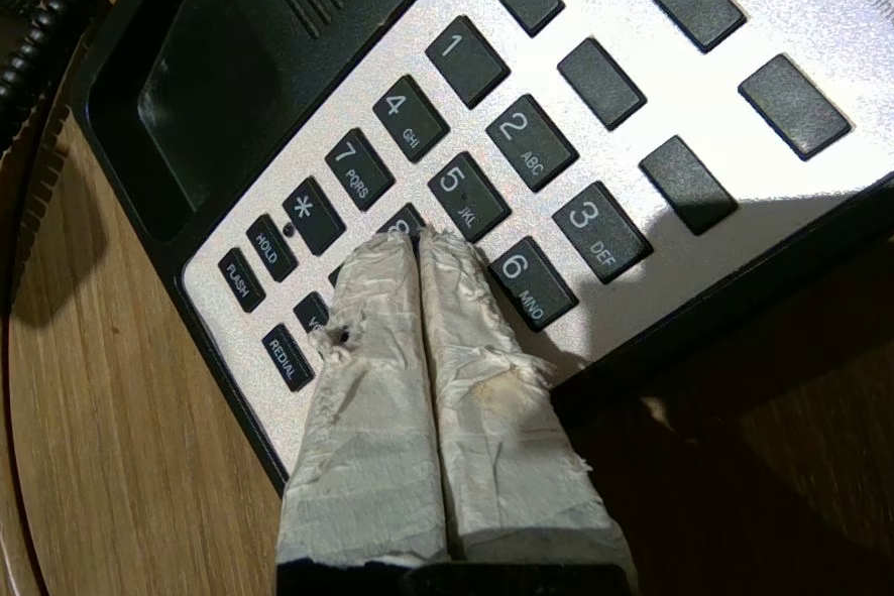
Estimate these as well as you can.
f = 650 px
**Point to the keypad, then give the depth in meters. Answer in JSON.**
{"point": [507, 139], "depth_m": 0.116}

